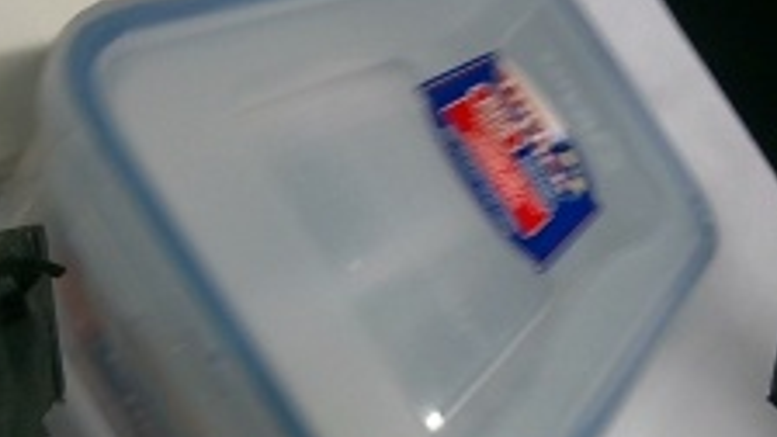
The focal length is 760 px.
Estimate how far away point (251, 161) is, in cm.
13.4
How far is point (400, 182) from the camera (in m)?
0.156
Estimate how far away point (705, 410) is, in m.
0.325
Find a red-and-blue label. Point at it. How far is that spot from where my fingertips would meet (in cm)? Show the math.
Where the fingertips would meet: at (414, 246), depth ≈ 11.2 cm
Red-and-blue label: at (511, 157), depth ≈ 18.4 cm
Forward = object depth - fingertip depth = 18.4 - 11.2 = 7.2 cm
Right of the fingertips ≈ 3.0 cm
Down from the fingertips ≈ -2.0 cm
Straight-line distance = sqrt(forward^2 + right^2 + down^2) = sqrt(7.2^2 + 3.0^2 + (-2.0)^2) = 8.1 cm
